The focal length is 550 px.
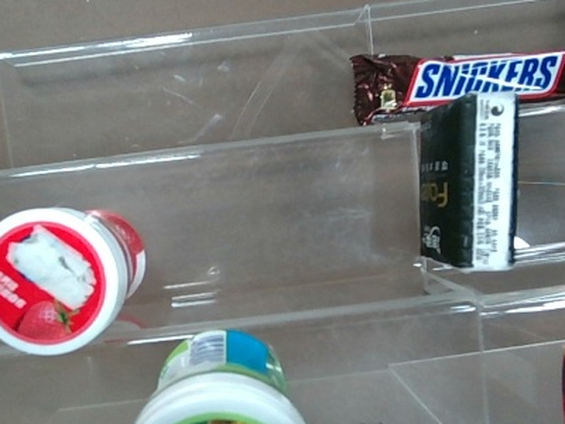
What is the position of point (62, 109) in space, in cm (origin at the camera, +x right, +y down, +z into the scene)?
(-14.7, -6.9, 35.7)

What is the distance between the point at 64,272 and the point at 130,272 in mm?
37

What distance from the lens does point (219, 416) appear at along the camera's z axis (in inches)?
5.37

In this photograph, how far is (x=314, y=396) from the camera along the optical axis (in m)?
0.230

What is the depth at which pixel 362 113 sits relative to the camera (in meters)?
0.343

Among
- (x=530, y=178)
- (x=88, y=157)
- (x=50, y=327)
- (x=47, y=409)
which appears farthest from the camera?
(x=530, y=178)

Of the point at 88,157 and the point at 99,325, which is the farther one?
the point at 88,157

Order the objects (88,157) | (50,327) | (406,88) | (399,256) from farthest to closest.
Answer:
(88,157)
(406,88)
(399,256)
(50,327)

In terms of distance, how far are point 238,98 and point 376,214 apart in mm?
132

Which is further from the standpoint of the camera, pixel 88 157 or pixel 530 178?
pixel 530 178

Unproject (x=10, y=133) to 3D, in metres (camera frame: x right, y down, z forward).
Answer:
(-0.182, -0.053, 0.353)

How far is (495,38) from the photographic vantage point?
0.387 metres

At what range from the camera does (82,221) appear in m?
0.195

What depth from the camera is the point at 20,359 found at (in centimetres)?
21.3

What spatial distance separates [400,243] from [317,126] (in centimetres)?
11.3

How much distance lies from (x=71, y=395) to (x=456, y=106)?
8.09 inches

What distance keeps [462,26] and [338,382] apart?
0.881ft

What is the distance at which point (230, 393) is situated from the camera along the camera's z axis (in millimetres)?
141

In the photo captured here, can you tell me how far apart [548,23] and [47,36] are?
1.108ft

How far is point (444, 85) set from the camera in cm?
33.3

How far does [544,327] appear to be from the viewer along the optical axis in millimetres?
237

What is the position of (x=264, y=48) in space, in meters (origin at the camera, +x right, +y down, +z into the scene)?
(-0.013, -0.109, 0.371)

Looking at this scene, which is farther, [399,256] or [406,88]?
[406,88]
